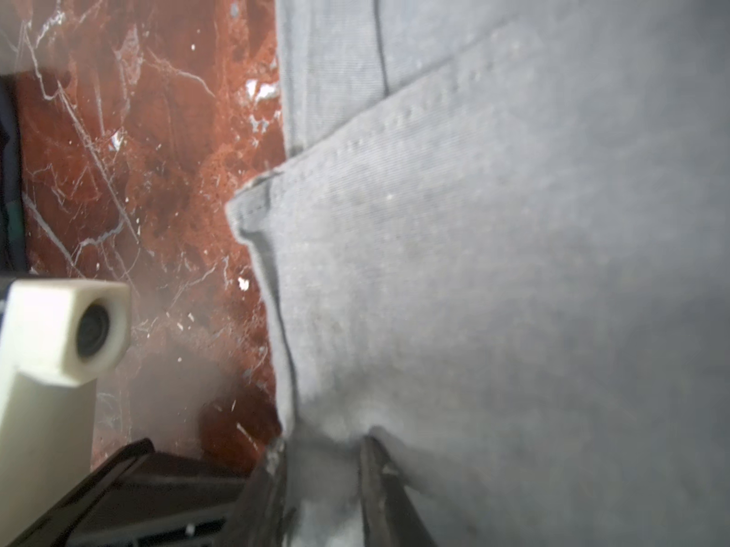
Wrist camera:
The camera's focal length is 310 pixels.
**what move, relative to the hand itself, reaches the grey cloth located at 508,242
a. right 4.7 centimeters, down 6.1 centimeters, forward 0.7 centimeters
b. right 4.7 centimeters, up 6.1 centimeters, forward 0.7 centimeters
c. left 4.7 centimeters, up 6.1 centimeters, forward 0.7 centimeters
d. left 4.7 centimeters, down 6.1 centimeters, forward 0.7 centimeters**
b

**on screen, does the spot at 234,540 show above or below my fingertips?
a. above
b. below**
b

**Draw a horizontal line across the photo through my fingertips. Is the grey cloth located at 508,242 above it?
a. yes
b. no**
a

